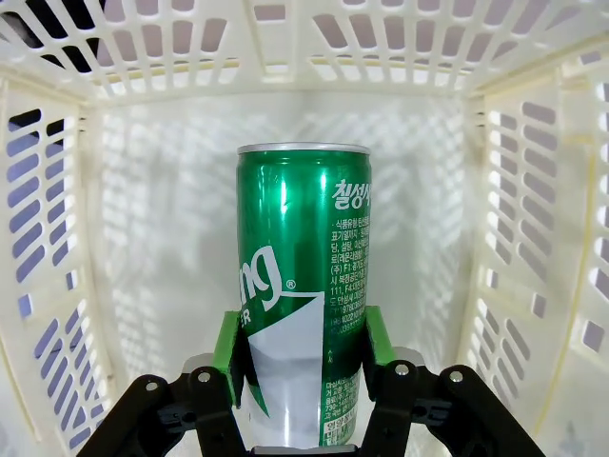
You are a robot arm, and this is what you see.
**So how far away from us is the Shopping basket @ (162, 209) in this picture?
[A] 18 cm
[B] 13 cm**
A

**Do you think pixel (490, 430) or the green can @ (304, 238) is closer to the camera?
[A] pixel (490, 430)
[B] the green can @ (304, 238)**
A

**In terms of depth, which comes first from the camera: pixel (89, 339) or pixel (20, 133)?
[A] pixel (20, 133)
[B] pixel (89, 339)**
A

**What distance is pixel (18, 268) from the camera at?
[A] 1 cm
[B] 12 cm
[C] 6 cm
[D] 3 cm**
B

**Which one is deeper in the image, pixel (555, 248) or pixel (482, 336)?
[A] pixel (482, 336)
[B] pixel (555, 248)**
A

**What is the distance between the camera and pixel (73, 169)?
[A] 16 cm
[B] 9 cm
[C] 30 cm
[D] 5 cm**
A

